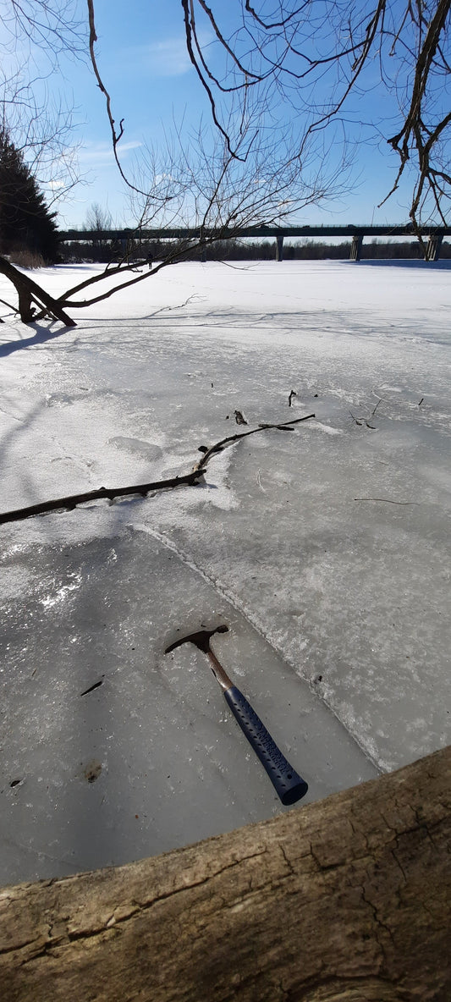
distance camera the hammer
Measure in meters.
0.78 m
